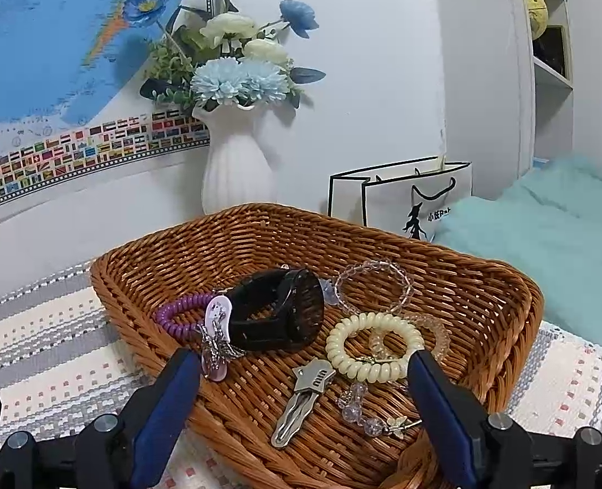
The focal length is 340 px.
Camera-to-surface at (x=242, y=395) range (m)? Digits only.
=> 0.181
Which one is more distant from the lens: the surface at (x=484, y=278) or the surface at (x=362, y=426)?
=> surface at (x=484, y=278)
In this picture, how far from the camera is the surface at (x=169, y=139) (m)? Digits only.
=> 0.425
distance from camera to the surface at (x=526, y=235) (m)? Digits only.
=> 0.340
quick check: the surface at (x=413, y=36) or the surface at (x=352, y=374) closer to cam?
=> surface at (x=352, y=374)
